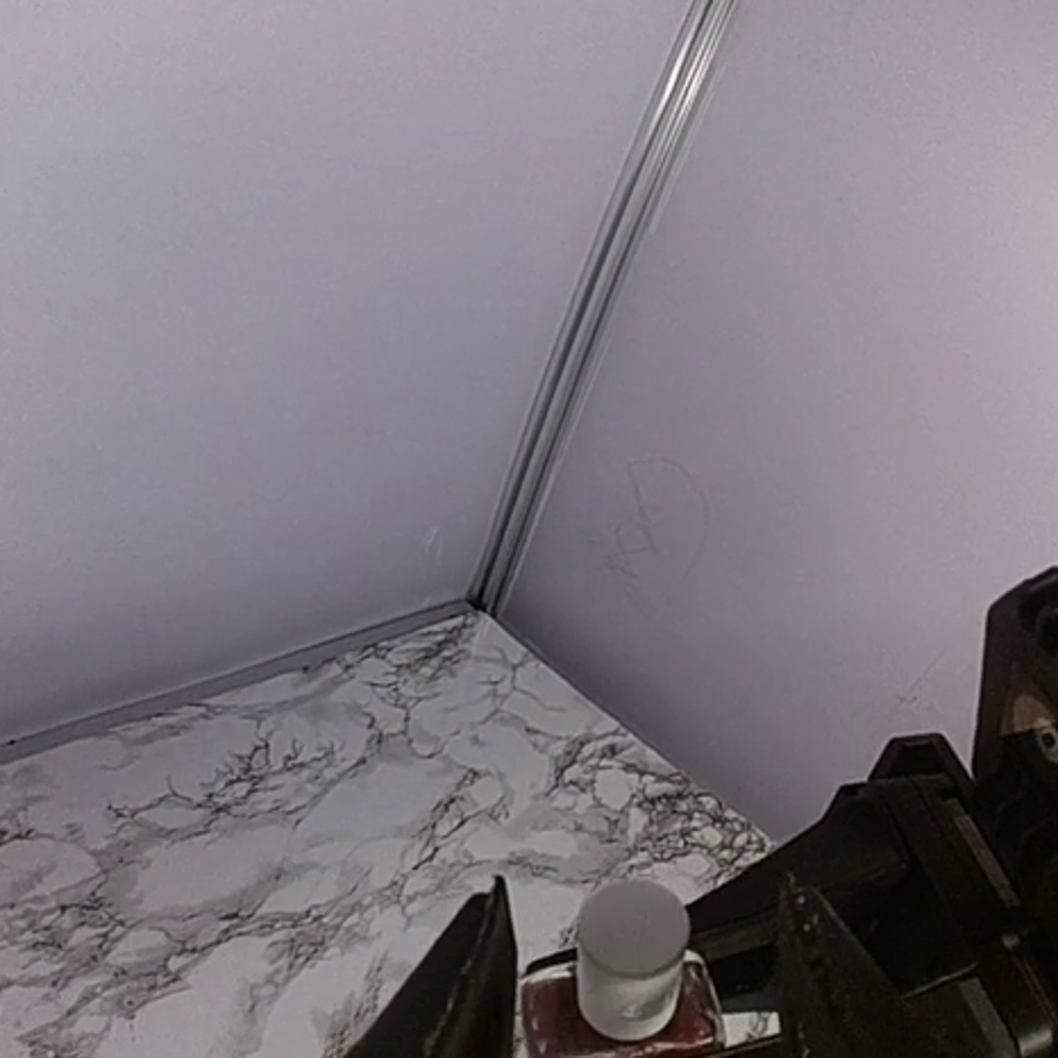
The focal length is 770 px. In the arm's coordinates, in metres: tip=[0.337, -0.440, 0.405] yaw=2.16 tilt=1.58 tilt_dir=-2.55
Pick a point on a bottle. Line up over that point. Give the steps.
Bottle: pixel (630, 952)
Where the gripper would land: (635, 941)
Gap right in the picture ≈ 0.000 m
Gap up in the picture ≈ -0.001 m
Picture right, in the arm's axes = (cos(yaw), sin(yaw)) = (cos(2.16), sin(2.16)) = (-0.556, 0.831)
Picture up, in the arm's axes = (-sin(yaw), cos(yaw)) = (-0.831, -0.556)
Move = gap right * picture right + gap up * picture up = 0.000 * (-0.556, 0.831) + (-0.001) * (-0.831, -0.556) = (0.001, 0.001) m
New position = tip + move = (0.337, -0.440) + (0.001, 0.001) = (0.338, -0.439) m
Distance to move = sqrt(0.001^2 + 0.001^2) = 0.001 m
Lined up before the move (within 0.02 m)? 0.001 < 0.02, so yes
